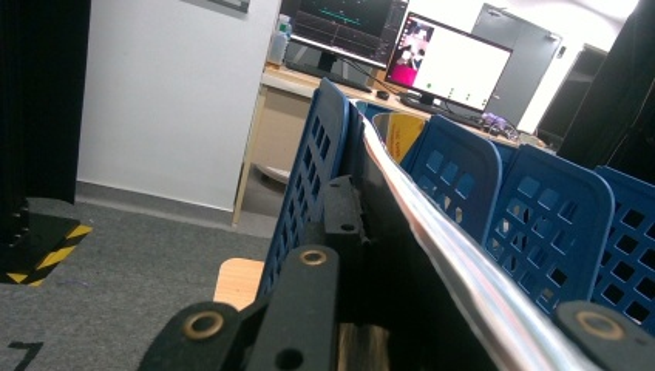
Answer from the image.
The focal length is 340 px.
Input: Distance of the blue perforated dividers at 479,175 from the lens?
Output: 175 millimetres
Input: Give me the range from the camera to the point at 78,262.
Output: 1140 millimetres
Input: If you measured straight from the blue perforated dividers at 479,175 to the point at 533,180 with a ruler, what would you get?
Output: 94 millimetres
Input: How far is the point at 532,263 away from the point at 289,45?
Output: 1762 millimetres
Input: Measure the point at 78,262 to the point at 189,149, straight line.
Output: 571 millimetres
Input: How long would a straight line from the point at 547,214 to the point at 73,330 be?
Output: 1180 millimetres
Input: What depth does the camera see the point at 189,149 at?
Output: 1425 millimetres
